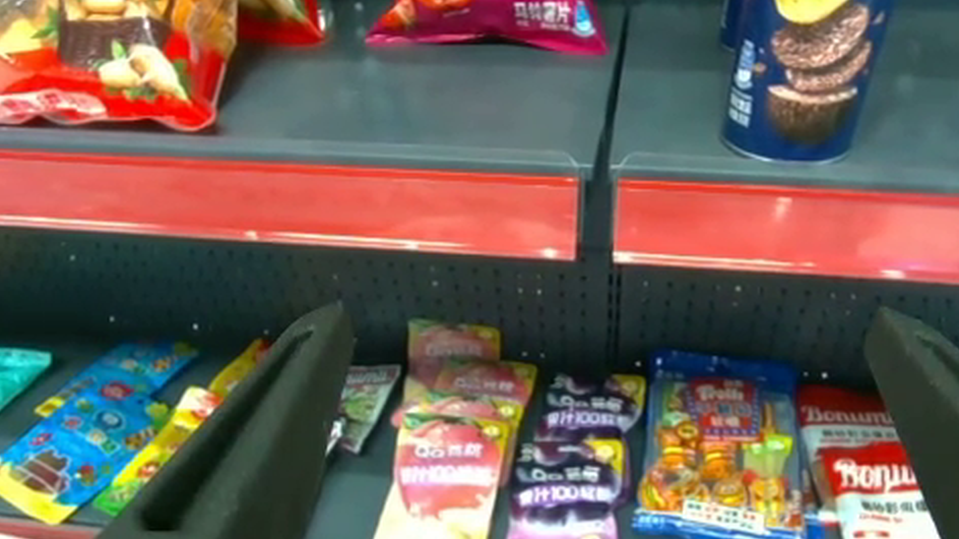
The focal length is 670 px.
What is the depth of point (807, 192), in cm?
31.1
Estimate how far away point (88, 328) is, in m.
0.866
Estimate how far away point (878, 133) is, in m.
0.353
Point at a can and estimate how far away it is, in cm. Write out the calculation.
Location: (811, 43)
Edges: (736, 55), (871, 78)
Size in pixels = √((871 − 736)² + (78 − 55)²) = 137 px
True size ≈ 6.2 cm
Depth = focal length × true size ÷ size in pixels = 670 × 6.2 ÷ 137 = 30.3 cm
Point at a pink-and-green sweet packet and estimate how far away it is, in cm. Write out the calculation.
Location: (539, 13)
Edges: (380, 18), (598, 18)
Size in pixels = 598 − 380 = 218 px
True size ≈ 15.1 cm
Depth = focal length × true size ÷ size in pixels = 670 × 15.1 ÷ 218 = 46.4 cm
